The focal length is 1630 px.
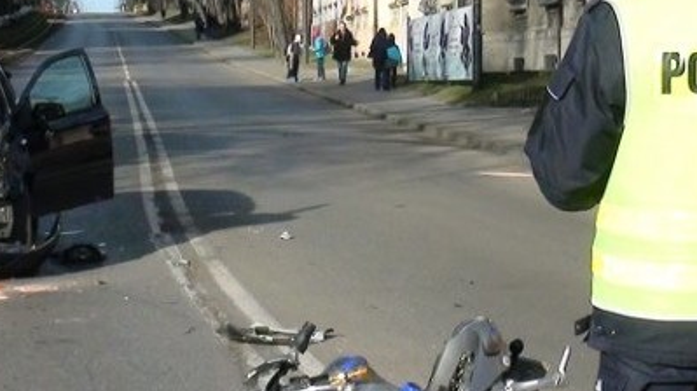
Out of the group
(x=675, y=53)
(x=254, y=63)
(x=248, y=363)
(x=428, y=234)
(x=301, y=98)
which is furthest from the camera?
(x=254, y=63)

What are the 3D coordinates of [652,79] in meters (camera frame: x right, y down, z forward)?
(0.60, -0.23, 3.28)

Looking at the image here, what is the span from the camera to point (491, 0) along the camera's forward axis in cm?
4569

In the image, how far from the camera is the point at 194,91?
4132 cm

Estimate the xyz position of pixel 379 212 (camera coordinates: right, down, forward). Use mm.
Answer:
(298, 159, 15589)

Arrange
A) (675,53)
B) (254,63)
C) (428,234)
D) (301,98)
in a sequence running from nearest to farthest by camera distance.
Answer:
1. (675,53)
2. (428,234)
3. (301,98)
4. (254,63)

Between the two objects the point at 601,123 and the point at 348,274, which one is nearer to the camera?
the point at 601,123

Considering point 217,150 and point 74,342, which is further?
point 217,150

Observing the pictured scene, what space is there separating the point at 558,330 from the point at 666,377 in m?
6.05

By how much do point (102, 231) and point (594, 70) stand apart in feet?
36.1

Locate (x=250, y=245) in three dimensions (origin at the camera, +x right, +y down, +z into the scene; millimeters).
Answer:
(-788, 401, 13089)

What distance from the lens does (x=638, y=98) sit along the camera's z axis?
3.29 m

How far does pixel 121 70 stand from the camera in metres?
54.3

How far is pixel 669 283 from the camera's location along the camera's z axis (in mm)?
3291

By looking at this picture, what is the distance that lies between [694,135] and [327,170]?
17.0 m

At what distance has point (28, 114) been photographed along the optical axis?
38.6 feet

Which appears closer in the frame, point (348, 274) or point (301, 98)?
point (348, 274)

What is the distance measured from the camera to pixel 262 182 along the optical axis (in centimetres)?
1853

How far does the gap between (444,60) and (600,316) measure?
35.1 m

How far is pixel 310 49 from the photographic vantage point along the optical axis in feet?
210

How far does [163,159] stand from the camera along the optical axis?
21305 mm

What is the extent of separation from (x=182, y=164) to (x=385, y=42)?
22.2m

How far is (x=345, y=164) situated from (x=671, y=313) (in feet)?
58.4
